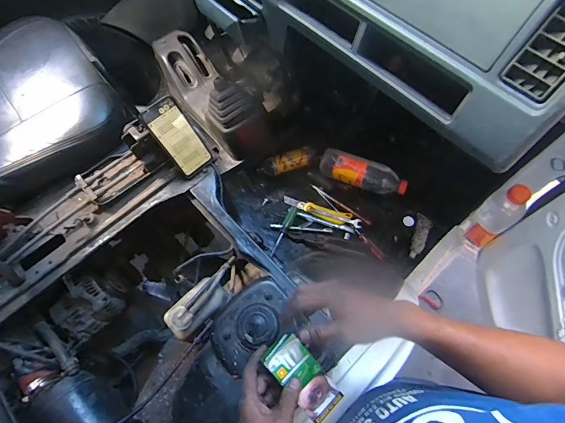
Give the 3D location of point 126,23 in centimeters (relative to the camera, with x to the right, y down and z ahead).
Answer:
(-53.6, -64.8, 117.6)

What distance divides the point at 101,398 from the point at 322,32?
2.565ft

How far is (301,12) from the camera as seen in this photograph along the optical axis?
0.50m

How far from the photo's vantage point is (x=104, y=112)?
751 mm

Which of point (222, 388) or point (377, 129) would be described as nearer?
point (222, 388)

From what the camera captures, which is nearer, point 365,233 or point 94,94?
point 94,94

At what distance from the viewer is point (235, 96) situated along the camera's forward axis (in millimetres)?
850

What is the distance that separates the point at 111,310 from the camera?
2.479 feet

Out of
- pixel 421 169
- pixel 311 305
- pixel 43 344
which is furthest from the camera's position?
pixel 421 169

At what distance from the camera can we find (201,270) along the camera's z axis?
0.92 metres

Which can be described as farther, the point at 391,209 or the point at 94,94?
the point at 391,209

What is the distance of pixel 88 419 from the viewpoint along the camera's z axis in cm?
64.3

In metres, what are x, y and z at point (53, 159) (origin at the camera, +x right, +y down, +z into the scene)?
(-0.480, -0.108, 0.718)

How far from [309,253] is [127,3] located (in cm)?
101.6

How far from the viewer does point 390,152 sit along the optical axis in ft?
3.00

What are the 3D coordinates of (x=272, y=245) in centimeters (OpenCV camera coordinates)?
(-2.7, 8.9, 89.9)

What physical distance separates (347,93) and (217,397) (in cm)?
74.0

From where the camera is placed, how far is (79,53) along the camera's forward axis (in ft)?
2.60

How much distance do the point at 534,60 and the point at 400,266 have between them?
1.965ft

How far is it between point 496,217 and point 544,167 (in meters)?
0.13

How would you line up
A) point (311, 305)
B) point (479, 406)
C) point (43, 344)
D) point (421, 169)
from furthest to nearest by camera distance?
point (421, 169) → point (43, 344) → point (311, 305) → point (479, 406)

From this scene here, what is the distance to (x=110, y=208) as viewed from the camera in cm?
72.5

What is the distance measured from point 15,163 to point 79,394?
0.48 m
